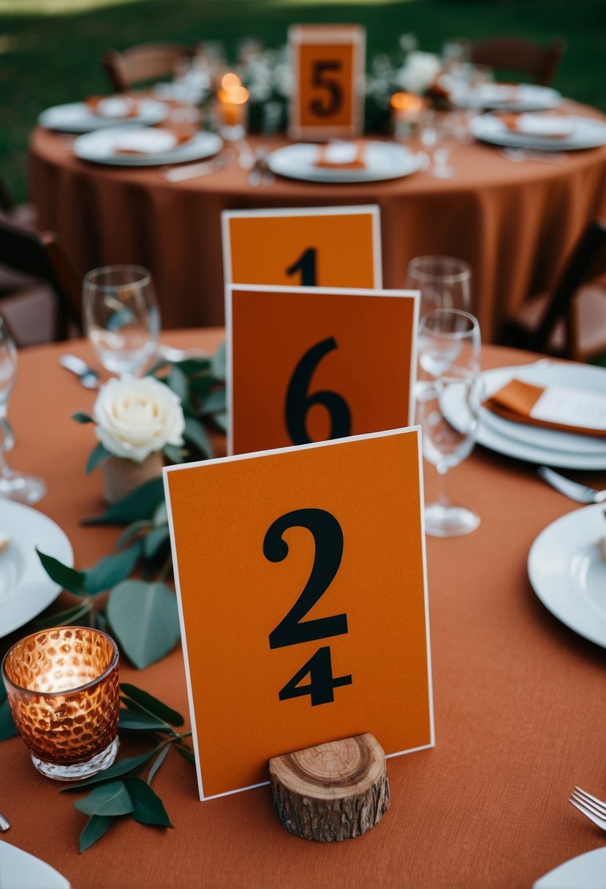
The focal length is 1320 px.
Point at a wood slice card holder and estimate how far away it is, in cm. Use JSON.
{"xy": [330, 789], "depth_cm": 73.5}
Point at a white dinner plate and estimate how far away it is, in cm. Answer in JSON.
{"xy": [372, 156], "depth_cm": 193.2}
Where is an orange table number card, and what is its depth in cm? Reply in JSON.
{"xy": [303, 603], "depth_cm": 77.0}
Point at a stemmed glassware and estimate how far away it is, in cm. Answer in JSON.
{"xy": [448, 408], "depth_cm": 95.4}
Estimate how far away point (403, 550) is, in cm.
78.5
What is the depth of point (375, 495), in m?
0.774
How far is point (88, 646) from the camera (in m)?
0.780
